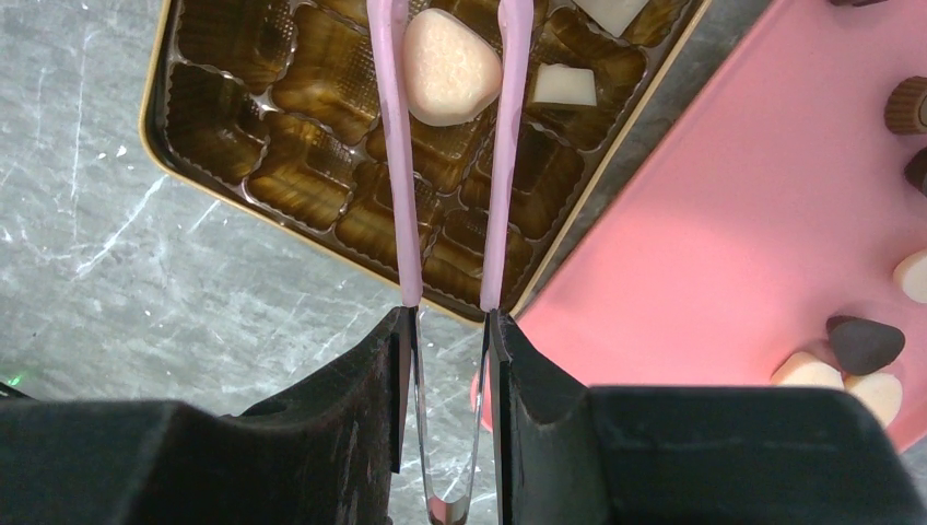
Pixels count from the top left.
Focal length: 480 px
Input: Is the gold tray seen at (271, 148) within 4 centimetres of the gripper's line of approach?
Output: No
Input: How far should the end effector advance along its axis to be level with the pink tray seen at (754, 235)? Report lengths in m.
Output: About 0.085 metres
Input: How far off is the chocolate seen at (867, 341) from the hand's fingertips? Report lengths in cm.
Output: About 22.5 centimetres
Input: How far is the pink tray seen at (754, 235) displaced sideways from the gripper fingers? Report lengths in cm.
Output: Right by 15.1 centimetres
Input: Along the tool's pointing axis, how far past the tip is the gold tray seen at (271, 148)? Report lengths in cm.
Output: About 9.4 centimetres
